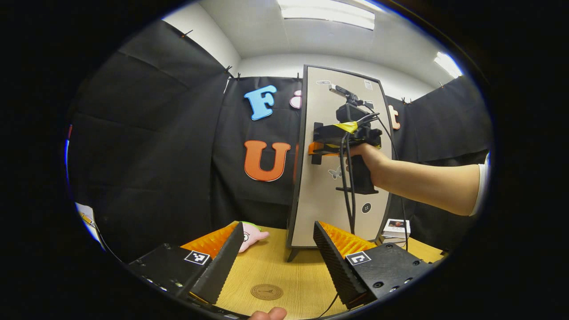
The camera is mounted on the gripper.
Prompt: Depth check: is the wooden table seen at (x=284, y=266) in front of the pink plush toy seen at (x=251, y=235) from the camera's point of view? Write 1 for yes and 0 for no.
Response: 1

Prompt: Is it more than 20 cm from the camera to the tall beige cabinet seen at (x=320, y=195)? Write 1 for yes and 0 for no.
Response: 1

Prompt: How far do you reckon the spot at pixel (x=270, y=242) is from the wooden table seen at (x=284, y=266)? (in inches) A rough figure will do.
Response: They're about 8 in apart.

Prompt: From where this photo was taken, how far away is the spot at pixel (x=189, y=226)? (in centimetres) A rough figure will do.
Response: The spot at pixel (x=189, y=226) sits about 71 cm away.

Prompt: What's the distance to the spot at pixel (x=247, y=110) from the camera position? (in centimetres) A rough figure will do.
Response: Estimated at 99 cm.

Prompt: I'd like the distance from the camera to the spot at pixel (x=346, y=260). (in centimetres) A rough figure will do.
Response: Depth: 7 cm.

